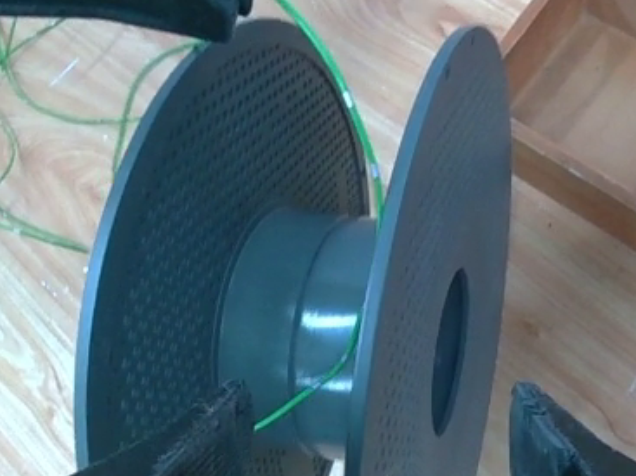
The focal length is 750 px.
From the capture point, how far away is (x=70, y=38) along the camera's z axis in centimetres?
46.8

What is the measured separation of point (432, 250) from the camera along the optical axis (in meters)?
0.17

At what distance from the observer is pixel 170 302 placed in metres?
0.19

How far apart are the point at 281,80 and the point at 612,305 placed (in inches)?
7.34

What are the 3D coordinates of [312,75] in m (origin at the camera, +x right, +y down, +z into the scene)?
(-0.001, -0.049, 0.236)

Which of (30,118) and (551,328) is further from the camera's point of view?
(30,118)

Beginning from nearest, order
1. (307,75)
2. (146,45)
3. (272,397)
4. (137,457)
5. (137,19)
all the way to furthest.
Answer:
(137,457) < (137,19) < (272,397) < (307,75) < (146,45)

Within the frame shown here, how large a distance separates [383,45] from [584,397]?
0.21 m

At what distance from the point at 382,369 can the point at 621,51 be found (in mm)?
267

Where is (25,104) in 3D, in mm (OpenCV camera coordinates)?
(-167, -76, 464)

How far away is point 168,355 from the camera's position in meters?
0.19

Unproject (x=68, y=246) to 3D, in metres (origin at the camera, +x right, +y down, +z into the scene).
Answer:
(-0.133, 0.006, 0.424)

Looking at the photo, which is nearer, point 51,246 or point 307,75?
point 307,75

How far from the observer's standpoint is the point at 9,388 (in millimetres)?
409

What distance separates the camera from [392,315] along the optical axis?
0.15 m

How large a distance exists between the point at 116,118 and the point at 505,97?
273 mm

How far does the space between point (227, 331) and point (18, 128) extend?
30.5 cm

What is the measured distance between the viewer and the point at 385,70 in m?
0.39

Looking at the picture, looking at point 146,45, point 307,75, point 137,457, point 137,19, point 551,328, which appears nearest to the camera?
point 137,457

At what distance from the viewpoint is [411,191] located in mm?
157

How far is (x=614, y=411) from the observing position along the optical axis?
1.000 ft

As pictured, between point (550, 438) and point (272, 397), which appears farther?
point (272, 397)

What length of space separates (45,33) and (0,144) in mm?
72
